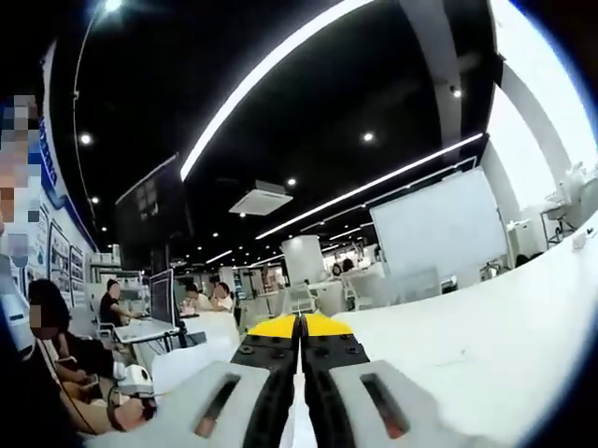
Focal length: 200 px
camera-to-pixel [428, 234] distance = 104.6 cm
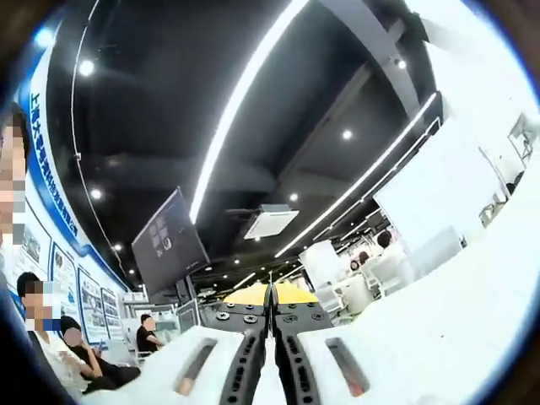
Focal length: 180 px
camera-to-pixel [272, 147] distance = 272.5 cm
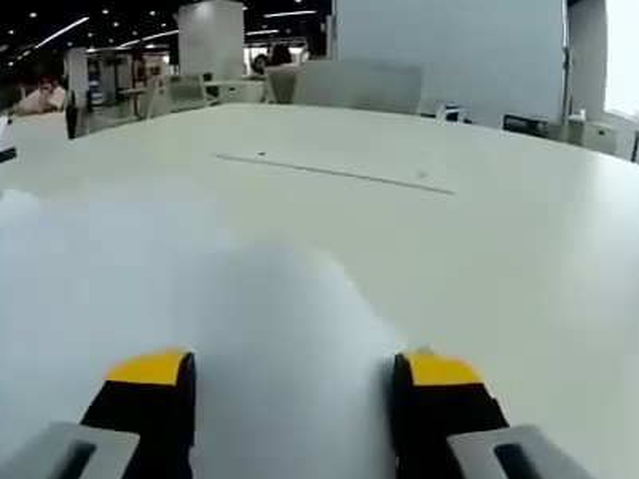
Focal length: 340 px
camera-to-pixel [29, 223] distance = 21.4 cm
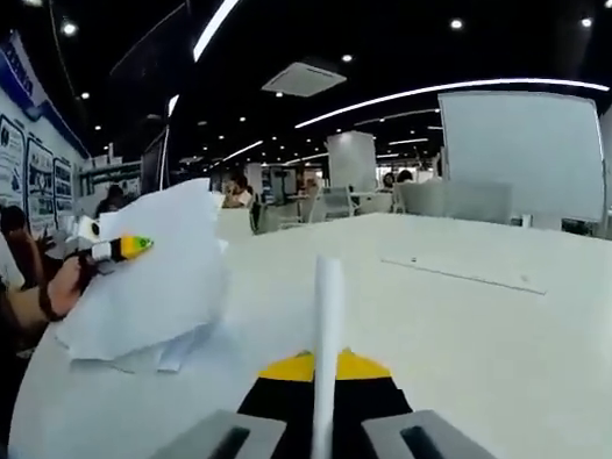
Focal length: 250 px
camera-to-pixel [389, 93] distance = 376.9 cm
